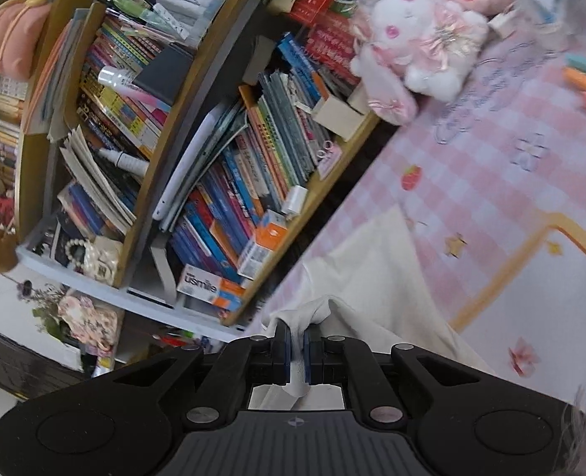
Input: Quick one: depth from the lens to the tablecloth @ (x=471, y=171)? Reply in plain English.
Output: I'd say 29.5 cm.
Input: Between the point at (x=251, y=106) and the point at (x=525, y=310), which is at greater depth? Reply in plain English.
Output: My answer is the point at (x=251, y=106).
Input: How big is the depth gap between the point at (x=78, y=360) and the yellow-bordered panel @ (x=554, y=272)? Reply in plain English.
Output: The point at (x=78, y=360) is 106.2 cm farther back.
